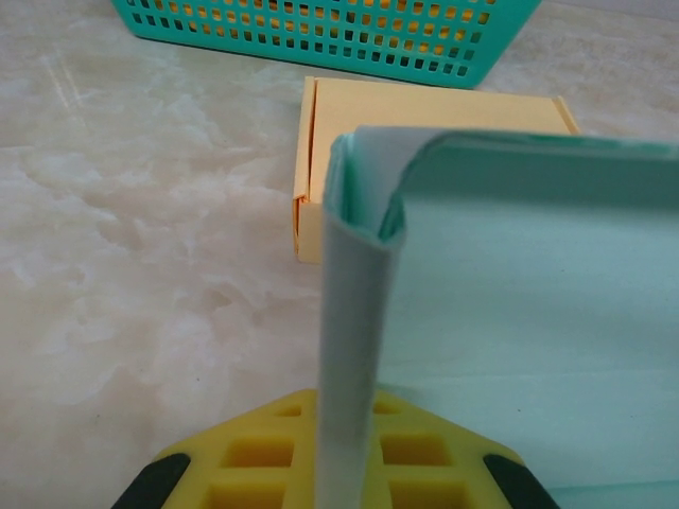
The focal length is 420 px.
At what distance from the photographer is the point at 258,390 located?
16.7cm

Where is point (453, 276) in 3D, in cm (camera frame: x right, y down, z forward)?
(2.4, 0.4, 8.1)

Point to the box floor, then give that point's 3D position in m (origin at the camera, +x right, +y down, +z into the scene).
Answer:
(532, 309), at (0.041, 0.011, 0.086)

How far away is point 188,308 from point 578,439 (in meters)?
0.153

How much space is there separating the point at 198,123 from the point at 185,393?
17.8cm

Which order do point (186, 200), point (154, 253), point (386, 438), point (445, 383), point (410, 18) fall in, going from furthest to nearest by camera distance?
point (410, 18)
point (186, 200)
point (154, 253)
point (445, 383)
point (386, 438)

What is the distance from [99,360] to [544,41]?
17.41 inches

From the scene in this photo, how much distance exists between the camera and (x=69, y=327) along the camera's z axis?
17.7cm

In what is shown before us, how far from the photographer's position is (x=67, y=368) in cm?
16.6

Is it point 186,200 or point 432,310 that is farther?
point 186,200

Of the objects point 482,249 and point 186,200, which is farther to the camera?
point 186,200

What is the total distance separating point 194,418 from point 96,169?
15.8 centimetres

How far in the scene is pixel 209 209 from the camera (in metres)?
0.224

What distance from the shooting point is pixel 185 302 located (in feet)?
0.620

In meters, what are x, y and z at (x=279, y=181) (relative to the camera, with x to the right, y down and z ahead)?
(-0.031, -0.044, 0.242)

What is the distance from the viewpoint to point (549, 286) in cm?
8.4

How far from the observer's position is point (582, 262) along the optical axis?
82 mm

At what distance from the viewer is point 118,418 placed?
0.513 ft
